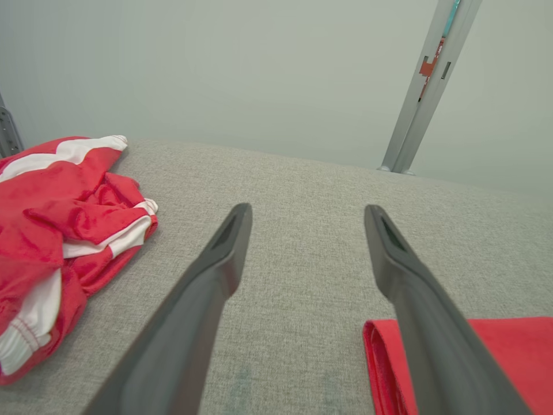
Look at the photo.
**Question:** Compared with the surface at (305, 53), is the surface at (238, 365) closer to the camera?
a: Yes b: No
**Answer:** a

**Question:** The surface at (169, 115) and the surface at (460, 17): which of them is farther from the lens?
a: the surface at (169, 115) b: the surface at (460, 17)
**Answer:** a

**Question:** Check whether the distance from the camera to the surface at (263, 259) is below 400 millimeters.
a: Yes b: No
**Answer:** a

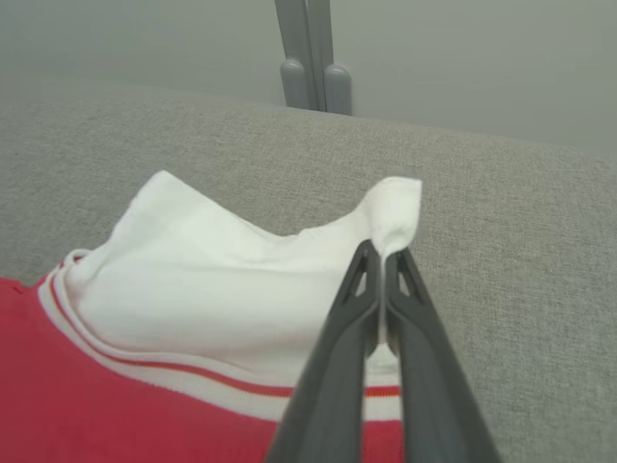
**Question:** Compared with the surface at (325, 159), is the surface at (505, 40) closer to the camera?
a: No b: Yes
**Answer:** a

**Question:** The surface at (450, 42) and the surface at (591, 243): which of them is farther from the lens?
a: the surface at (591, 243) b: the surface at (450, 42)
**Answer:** b

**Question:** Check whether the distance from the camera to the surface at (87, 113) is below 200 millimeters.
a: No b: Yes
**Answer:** a

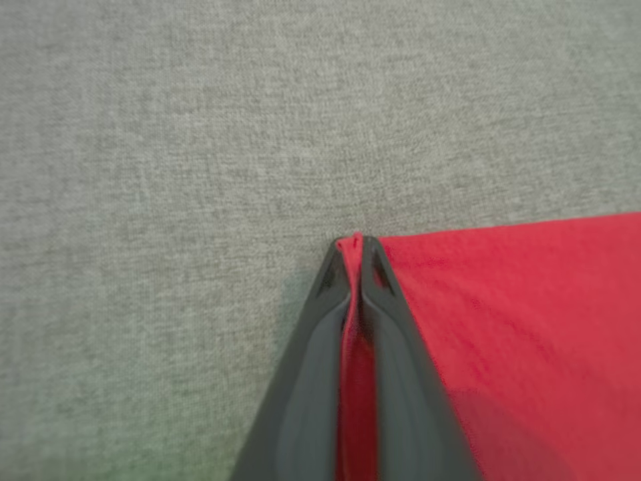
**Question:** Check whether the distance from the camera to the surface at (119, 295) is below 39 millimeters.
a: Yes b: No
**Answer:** b

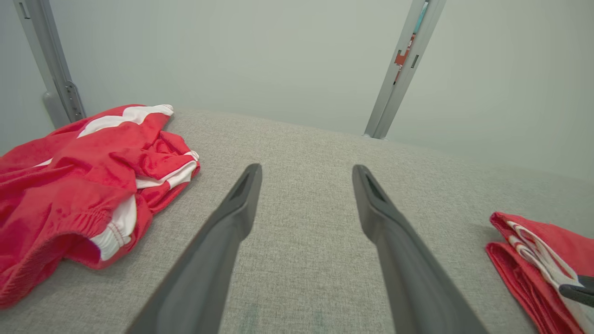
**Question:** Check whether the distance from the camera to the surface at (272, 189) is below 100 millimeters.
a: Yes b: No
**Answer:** b

